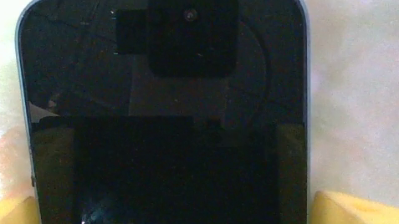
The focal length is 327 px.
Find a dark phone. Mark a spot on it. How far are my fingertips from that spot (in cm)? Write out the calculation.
Where the fingertips would meet: pixel (174, 209), depth ≈ 9.3 cm
Dark phone: pixel (167, 132), depth ≈ 8.7 cm
Ahead = object depth - fingertip depth = 8.7 - 9.3 = -0.6 cm
Right of the fingertips ≈ -0.2 cm
Down from the fingertips ≈ -2.3 cm
Distance = √(ahead² + right² + down²) = √((-0.6)² + (-0.2)² + (-2.3)²) = 2.4 cm
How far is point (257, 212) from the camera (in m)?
0.09
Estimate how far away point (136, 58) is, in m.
0.08
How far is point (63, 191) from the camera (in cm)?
8.9
